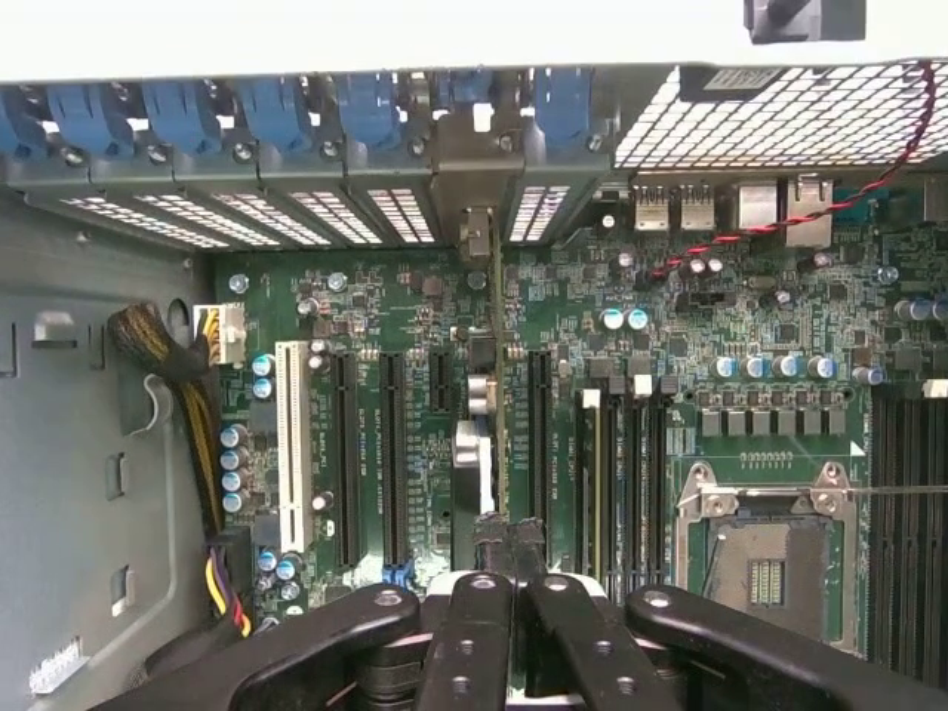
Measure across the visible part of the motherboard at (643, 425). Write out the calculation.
Actual size: about 29.7 cm
Edges: (227, 425), (938, 425)
Size in the image = 938 - 227 = 711 px
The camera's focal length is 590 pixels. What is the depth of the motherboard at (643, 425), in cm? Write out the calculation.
Depth = focal length * actual size / size in the image = 590 * 29.7 / 711 = 24.6 cm
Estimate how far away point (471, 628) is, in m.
0.09
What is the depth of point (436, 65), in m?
0.09
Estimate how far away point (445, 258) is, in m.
0.24
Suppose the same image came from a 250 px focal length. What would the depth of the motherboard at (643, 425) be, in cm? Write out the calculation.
Depth = focal length * actual size / size in the image = 250 * 29.7 / 711 = 10.4 cm
